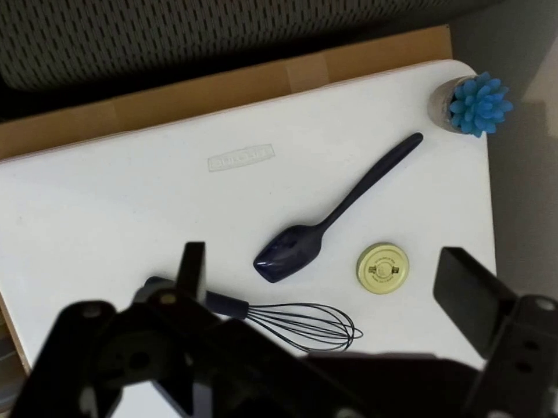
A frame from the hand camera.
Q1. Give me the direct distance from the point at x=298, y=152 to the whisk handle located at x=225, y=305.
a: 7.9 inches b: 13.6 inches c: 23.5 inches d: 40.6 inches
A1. a

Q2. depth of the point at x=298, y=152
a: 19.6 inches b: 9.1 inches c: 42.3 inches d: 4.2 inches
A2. a

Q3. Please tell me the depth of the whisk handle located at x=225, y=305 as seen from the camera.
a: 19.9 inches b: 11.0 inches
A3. a

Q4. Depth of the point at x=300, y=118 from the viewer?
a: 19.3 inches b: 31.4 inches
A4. a

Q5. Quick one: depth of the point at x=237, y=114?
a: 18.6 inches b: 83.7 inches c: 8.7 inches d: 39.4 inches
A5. a

